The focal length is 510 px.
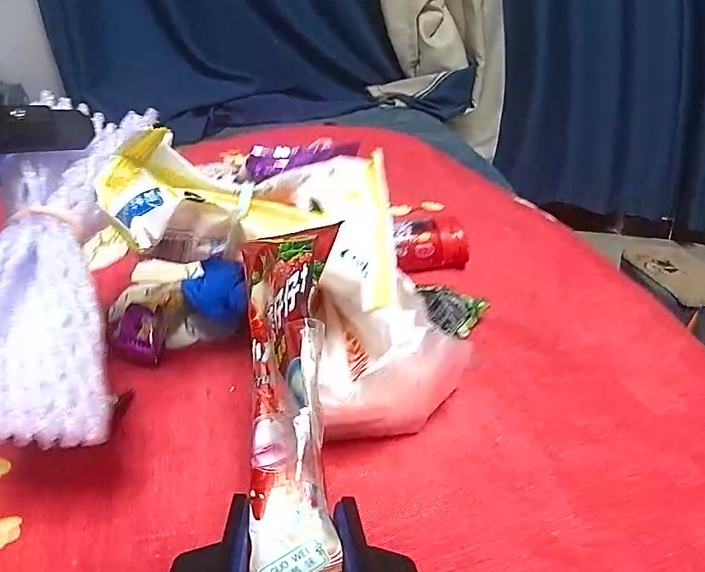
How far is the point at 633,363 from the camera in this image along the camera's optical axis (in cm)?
21.8

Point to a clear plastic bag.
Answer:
(396,374)

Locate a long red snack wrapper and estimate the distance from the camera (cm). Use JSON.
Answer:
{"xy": [285, 358], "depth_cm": 12.1}

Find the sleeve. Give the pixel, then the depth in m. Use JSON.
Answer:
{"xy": [26, 333], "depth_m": 0.117}

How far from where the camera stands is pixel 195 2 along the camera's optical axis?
143.0 centimetres

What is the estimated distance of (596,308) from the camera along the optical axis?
263mm

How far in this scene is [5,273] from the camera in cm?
12.5

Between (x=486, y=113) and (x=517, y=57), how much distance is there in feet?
0.834

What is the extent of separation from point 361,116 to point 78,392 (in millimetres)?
1382

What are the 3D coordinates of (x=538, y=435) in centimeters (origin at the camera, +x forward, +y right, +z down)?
(17.8, 7.2, 5.4)

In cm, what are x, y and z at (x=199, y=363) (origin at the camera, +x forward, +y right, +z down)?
(21.8, -6.9, 3.4)

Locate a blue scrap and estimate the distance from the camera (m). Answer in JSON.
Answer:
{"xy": [215, 292], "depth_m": 0.237}

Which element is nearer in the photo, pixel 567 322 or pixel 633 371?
pixel 633 371

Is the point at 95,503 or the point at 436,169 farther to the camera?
the point at 436,169

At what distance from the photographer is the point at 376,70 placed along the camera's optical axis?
1.608 meters

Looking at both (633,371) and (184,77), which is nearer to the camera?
(633,371)

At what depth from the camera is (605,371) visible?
0.215 m

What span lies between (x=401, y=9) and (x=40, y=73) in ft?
4.209

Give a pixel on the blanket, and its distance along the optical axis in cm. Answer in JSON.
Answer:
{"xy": [544, 464], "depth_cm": 16.3}

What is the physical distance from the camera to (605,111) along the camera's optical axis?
1673 mm

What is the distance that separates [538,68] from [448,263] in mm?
1627

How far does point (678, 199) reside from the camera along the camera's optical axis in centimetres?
183.5
